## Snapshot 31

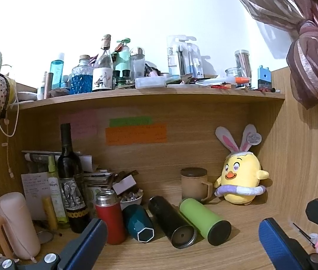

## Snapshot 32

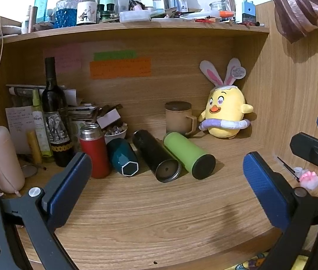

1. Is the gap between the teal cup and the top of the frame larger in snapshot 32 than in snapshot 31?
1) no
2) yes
1
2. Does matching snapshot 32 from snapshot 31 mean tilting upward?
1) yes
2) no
2
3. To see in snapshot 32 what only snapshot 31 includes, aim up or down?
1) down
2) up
2
